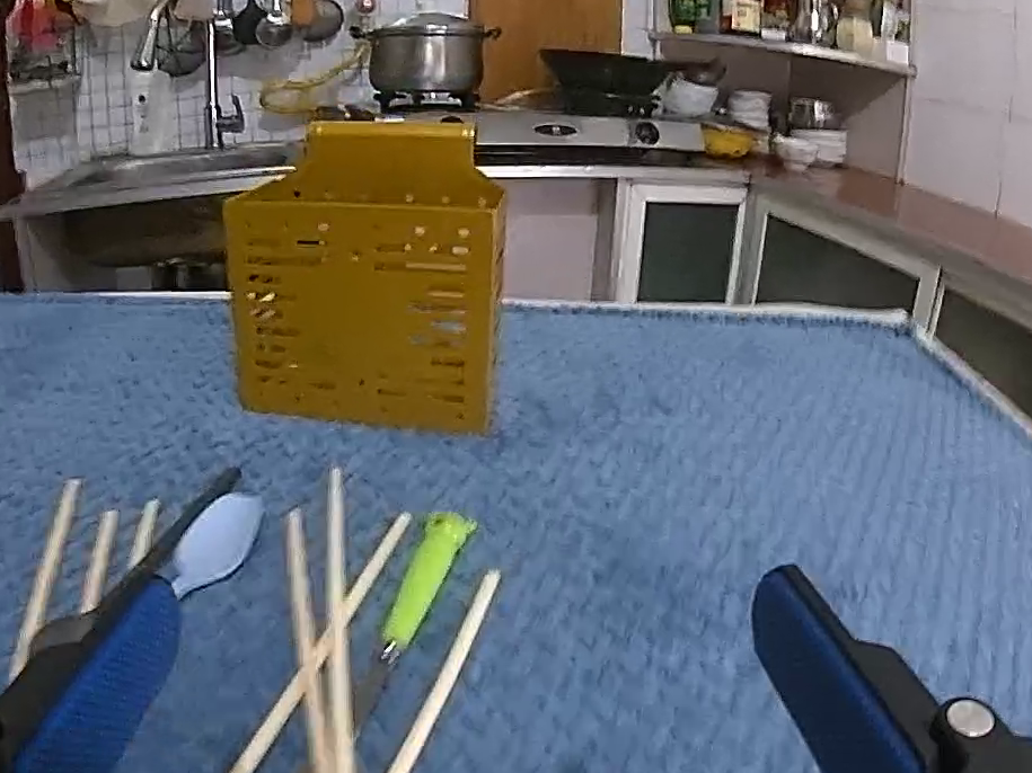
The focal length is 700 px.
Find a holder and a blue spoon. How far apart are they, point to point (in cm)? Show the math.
Holder: pixel (364, 317), depth ≈ 37.3 cm
Blue spoon: pixel (223, 534), depth ≈ 29.4 cm
Difference in the image plane ≈ 11.6 cm
Depth difference = 37.3 − 29.4 = 7.9 cm
Total distance = √(difference in the image plane² + depth difference²) = √(11.6² + 7.9²) = 14.0 cm
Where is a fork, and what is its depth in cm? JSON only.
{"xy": [423, 583], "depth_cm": 27.2}
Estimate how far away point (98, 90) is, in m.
1.477
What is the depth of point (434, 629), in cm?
25.9
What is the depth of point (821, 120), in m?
1.648
